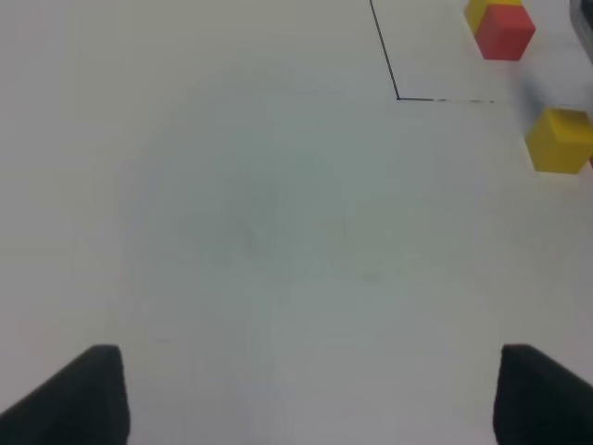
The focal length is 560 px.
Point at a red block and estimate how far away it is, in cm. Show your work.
Location: (505, 31)
Edge pixels: (476, 32), (534, 32)
Span in pixels = 534 − 476 = 58 px
True span ≈ 5.9 cm
Depth = focal length × true span / span in pixels = 560 × 5.9 / 58 = 57.0 cm
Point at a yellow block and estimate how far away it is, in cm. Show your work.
Location: (559, 141)
Edge pixels: (557, 171), (562, 109)
Span in pixels = √((562 − 557)² + (171 − 109)²) = 62 px
True span ≈ 5.4 cm
Depth = focal length × true span / span in pixels = 560 × 5.4 / 62 = 48.8 cm
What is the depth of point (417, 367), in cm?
37.6
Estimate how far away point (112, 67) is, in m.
0.517
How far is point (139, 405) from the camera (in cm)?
33.9
